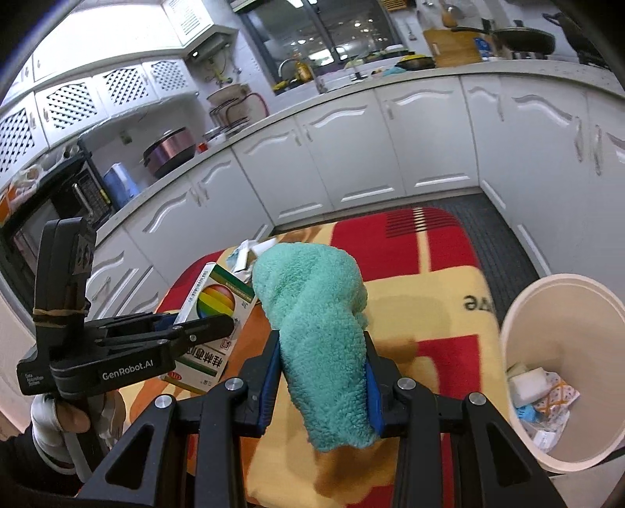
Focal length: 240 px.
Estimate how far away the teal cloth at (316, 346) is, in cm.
10.0
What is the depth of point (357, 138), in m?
1.113
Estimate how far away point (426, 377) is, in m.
0.161
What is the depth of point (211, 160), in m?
1.136
